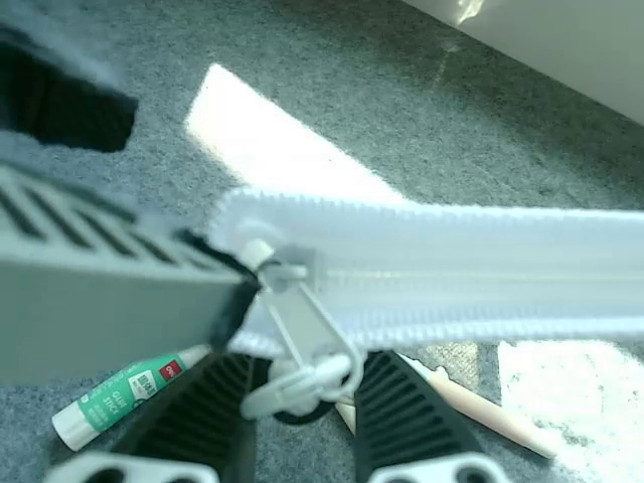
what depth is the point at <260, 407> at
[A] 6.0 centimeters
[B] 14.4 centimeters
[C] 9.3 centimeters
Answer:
C
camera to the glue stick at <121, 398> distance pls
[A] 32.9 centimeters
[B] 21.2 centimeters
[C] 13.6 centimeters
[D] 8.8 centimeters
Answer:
B
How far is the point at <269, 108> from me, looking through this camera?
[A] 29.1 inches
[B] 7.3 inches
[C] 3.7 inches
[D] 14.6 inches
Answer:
D
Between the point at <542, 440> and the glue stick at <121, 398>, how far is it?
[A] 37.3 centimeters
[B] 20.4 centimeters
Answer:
B
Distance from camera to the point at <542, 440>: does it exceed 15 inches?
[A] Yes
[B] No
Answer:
B
